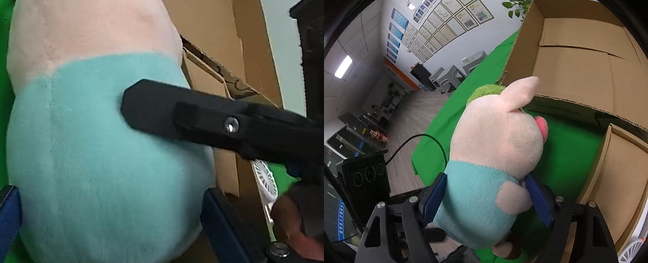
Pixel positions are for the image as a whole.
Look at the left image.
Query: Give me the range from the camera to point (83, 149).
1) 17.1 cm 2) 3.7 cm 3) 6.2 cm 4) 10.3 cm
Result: 4)
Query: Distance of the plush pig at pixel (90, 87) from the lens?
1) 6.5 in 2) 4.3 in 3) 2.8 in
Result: 2)
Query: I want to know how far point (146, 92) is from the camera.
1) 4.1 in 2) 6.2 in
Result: 1)
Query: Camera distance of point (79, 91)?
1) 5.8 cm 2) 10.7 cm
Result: 2)
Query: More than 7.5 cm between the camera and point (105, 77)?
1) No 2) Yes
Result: 2)
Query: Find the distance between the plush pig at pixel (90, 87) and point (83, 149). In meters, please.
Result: 0.024 m
